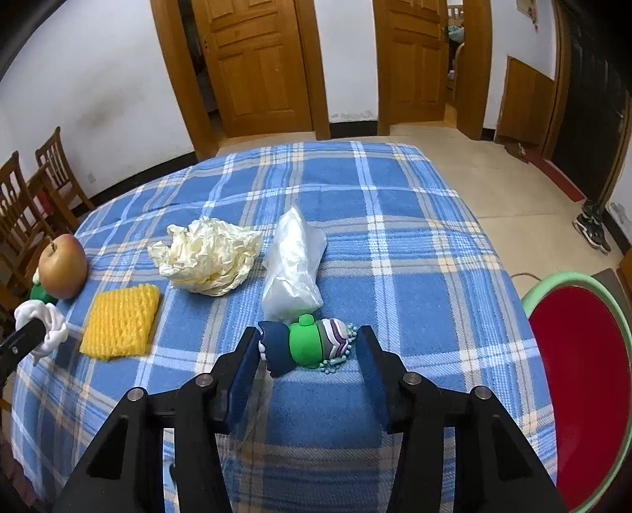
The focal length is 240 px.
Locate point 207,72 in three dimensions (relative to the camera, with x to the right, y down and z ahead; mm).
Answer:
(-834, -1609, 1359)

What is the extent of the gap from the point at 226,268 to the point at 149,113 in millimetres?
1862

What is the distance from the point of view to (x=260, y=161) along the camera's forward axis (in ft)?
0.832

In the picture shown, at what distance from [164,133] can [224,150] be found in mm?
520

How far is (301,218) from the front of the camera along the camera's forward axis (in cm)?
14.6

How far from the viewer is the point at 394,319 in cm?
13.1

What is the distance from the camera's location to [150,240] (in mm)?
203

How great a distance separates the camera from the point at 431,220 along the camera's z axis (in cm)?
17.2

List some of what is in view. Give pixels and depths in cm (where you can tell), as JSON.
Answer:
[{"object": "clear plastic bag", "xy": [294, 268]}, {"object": "worktop", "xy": [395, 221], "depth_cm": 17.6}]

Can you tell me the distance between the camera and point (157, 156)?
146.5 cm

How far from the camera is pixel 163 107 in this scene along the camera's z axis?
1.170m

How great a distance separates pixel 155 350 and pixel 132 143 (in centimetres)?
201.9

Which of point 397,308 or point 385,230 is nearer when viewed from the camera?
point 397,308

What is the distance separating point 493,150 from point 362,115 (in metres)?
1.154

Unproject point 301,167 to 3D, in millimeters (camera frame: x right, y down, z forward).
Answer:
(-9, -105, 237)

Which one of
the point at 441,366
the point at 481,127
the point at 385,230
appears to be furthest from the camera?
the point at 481,127

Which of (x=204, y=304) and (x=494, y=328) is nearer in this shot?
(x=494, y=328)

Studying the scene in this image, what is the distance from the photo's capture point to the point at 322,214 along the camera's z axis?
18.9 cm
